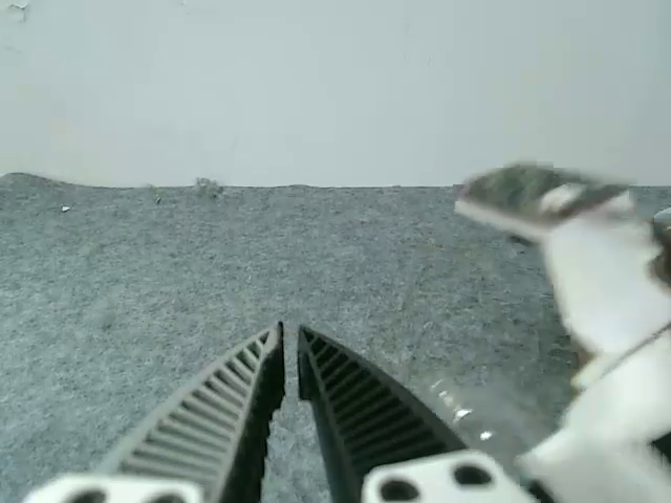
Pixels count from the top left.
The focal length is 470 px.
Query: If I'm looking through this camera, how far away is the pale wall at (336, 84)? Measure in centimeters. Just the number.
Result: 56.0
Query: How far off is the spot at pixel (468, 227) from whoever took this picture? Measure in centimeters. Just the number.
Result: 51.7
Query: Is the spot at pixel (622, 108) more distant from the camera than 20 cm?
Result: Yes.
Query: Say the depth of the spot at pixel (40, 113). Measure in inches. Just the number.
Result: 25.6
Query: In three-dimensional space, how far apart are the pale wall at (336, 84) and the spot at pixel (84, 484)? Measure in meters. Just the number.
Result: 0.546
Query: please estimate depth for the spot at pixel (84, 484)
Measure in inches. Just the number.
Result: 2.8
